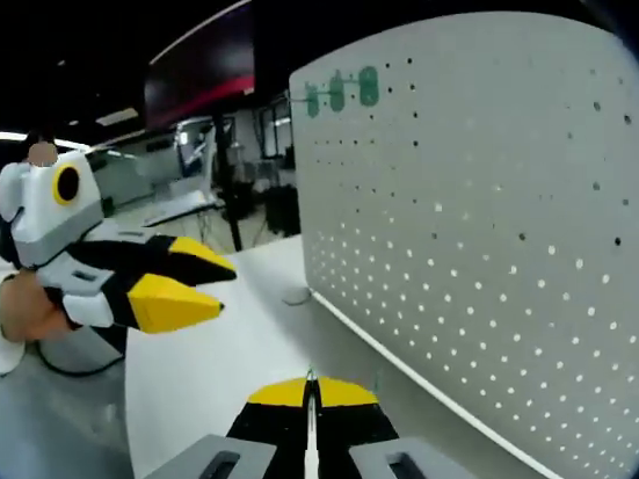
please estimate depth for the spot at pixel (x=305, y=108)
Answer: 0.304 m
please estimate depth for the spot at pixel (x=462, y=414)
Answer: 0.185 m
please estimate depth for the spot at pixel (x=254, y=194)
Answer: 4.296 m
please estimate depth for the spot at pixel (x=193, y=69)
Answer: 0.569 m
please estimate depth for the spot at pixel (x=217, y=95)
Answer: 0.579 m
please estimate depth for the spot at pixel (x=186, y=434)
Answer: 0.175 m
